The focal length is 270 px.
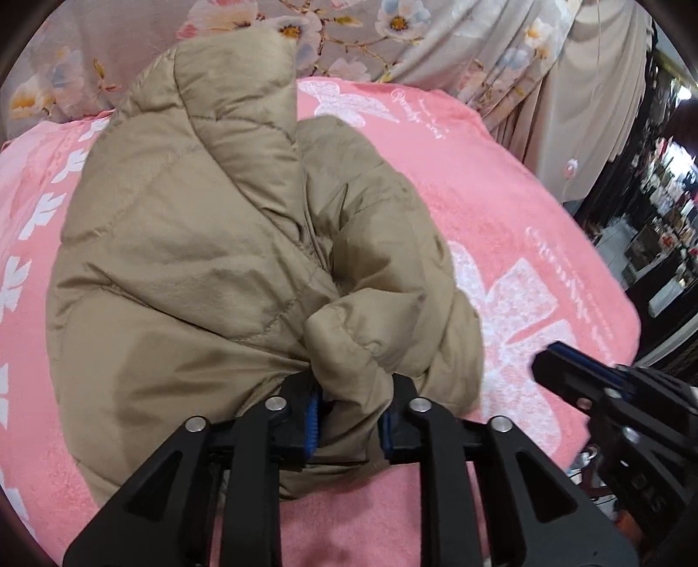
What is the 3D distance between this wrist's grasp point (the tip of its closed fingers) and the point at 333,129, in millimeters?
175

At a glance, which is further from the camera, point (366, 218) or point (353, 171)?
point (353, 171)

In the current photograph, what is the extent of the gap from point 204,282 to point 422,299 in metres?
0.09

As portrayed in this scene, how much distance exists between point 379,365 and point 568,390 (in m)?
0.09

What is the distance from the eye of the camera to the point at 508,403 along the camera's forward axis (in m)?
0.20

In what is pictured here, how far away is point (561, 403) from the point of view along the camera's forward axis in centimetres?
19.9

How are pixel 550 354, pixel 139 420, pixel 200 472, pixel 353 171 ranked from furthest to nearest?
pixel 353 171 → pixel 550 354 → pixel 139 420 → pixel 200 472

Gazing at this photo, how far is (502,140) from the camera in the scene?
2.623 feet

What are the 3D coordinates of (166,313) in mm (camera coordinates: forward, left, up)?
(95, 78, -13)

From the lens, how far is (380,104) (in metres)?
0.60

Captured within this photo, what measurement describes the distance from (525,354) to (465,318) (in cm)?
13.0

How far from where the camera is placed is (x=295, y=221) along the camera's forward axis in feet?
0.40

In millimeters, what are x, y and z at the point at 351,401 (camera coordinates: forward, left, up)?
(76, -1, -36)

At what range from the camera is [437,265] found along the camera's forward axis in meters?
0.18

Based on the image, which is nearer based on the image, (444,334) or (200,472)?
(200,472)

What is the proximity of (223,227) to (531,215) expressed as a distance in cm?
53.9

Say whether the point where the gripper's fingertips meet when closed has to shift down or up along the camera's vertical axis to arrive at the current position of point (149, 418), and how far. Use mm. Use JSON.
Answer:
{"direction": "down", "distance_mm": 22}

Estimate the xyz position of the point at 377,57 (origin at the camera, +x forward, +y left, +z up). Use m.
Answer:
(0.558, -0.079, 0.641)

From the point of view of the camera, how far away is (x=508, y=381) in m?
0.21

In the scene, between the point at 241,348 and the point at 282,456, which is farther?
the point at 241,348

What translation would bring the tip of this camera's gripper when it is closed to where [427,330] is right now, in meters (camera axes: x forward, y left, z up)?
(0.024, -0.047, 0.006)

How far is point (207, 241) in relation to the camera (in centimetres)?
10.0

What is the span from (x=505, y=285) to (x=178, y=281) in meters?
0.33

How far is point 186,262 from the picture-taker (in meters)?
0.10

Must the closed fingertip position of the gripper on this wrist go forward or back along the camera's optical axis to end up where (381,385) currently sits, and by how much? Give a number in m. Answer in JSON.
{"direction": "back", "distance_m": 0.050}

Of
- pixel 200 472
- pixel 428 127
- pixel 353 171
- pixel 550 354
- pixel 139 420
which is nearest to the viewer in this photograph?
pixel 200 472

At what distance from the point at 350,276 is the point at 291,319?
32mm
